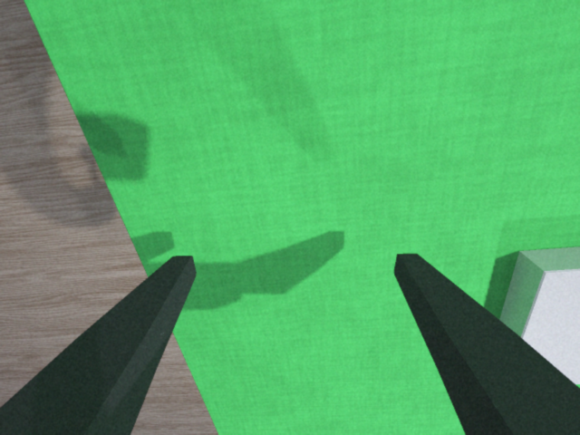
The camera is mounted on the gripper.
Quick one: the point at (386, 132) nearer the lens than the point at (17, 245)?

Yes

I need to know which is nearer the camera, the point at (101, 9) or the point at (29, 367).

The point at (101, 9)

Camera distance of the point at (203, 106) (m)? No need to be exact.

0.15 metres

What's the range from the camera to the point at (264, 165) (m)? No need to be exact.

0.16 metres

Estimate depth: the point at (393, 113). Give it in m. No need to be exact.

0.14 metres

